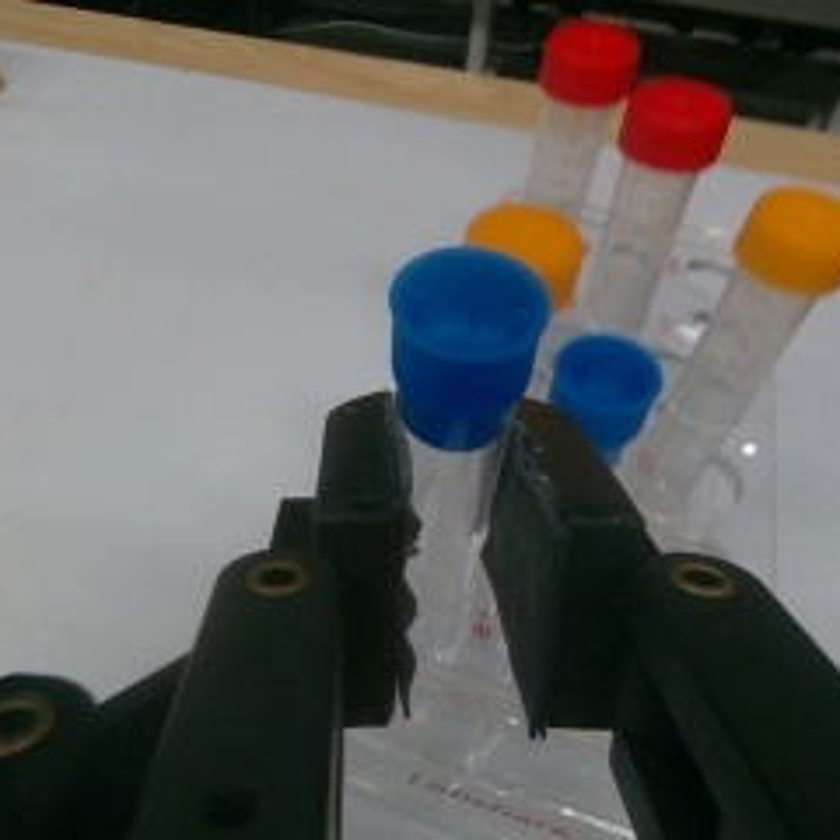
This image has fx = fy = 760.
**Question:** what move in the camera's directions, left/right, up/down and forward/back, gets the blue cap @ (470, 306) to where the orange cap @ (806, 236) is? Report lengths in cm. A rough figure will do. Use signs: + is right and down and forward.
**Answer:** 7, -2, 7

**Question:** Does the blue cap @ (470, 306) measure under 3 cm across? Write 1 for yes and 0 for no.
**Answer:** 1

